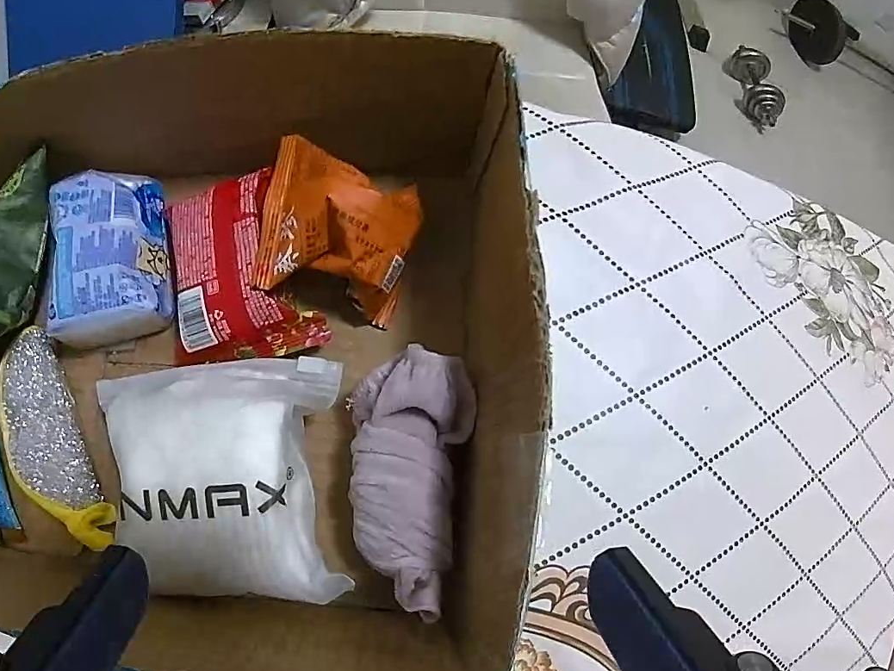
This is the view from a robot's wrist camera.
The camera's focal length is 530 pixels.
To bring the white diamond-pattern floral cloth located at x=715, y=418 to the middle of the view, should the image content be dragged left or right? left
Suppose a fan blew on the white diamond-pattern floral cloth located at x=715, y=418 from the side that faces the centre of the picture. Which way would it get pushed, left or right? right
